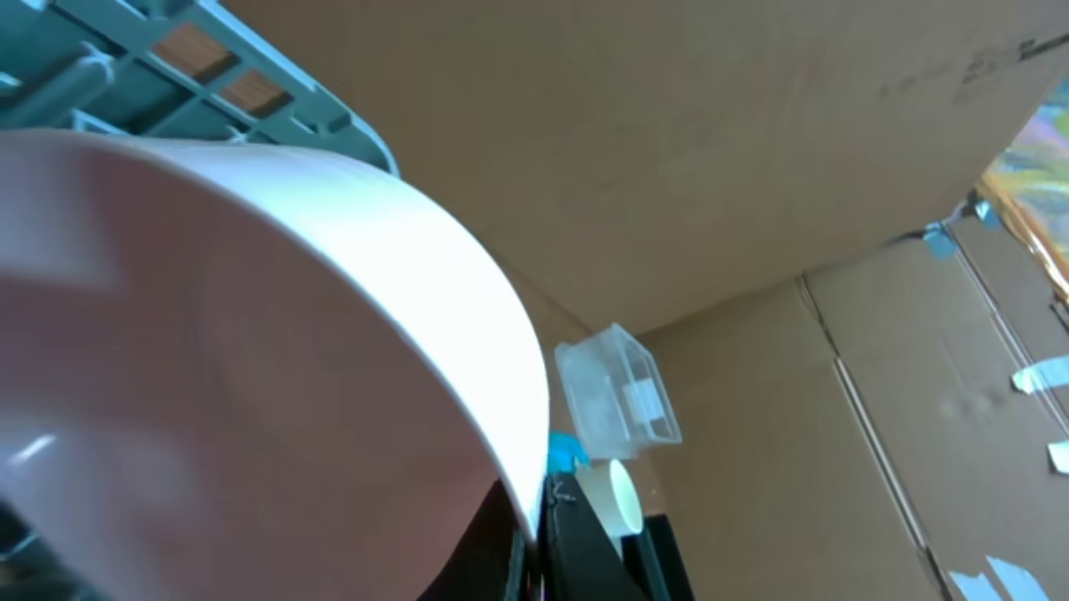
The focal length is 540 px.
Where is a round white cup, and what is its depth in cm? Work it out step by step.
Pixel: (607, 484)
Edges: (597, 467), (632, 535)
Span in the image = sqrt((632 - 597)^2 + (535 - 467)^2) = 76 px
True span: about 7.4 cm
Distance = focal length * true span / span in the image = 540 * 7.4 / 76 = 52.6 cm
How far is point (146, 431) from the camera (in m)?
0.124
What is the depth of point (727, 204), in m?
0.804
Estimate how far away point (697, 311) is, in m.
1.261
